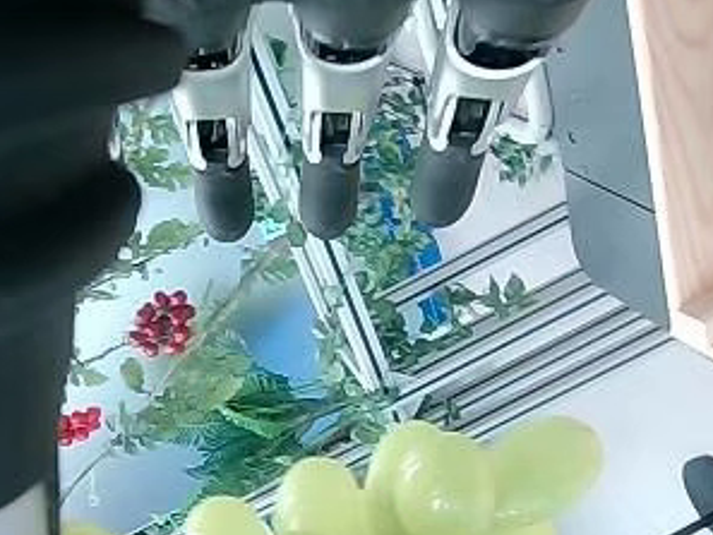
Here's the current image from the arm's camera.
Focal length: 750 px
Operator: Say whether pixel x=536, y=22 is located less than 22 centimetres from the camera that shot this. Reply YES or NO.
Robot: YES
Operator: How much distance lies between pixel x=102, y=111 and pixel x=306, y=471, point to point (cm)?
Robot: 10.1 centimetres
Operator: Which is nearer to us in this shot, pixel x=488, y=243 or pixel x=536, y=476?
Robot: pixel x=536, y=476
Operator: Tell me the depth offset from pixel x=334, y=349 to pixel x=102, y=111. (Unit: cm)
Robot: -93.0 centimetres
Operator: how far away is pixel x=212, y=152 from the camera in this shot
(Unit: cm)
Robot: 18.6 centimetres
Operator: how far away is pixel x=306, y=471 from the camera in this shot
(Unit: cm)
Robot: 14.7 centimetres
